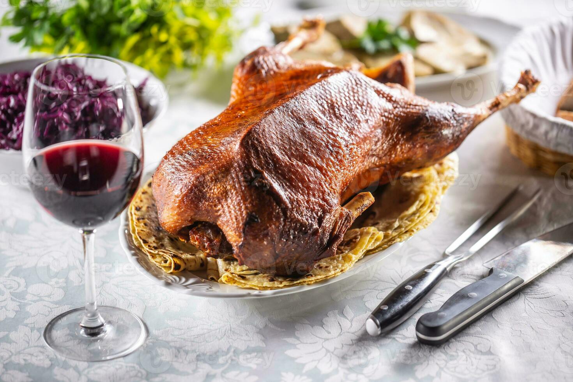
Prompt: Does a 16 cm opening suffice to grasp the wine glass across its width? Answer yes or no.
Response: Yes.

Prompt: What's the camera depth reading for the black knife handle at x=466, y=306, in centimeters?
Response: About 66.2 cm.

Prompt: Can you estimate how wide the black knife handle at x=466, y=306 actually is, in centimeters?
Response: About 2.5 cm.

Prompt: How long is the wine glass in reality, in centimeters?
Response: About 21.3 cm.

